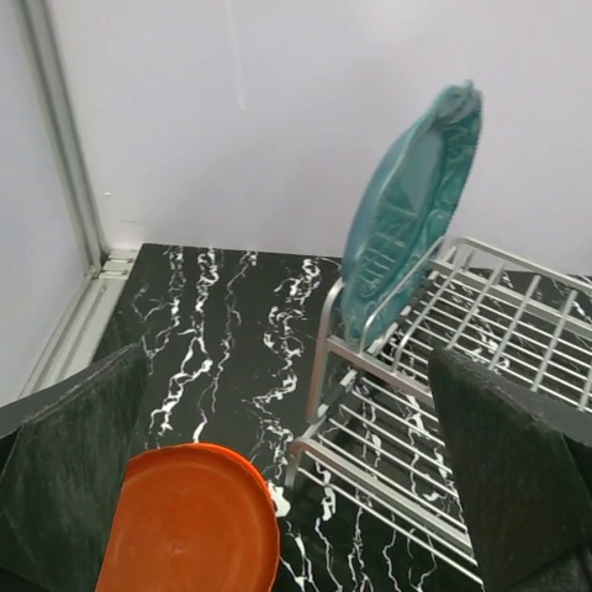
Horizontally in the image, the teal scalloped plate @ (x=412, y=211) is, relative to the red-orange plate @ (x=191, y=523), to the right.
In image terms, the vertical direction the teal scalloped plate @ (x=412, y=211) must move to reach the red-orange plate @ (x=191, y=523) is down.
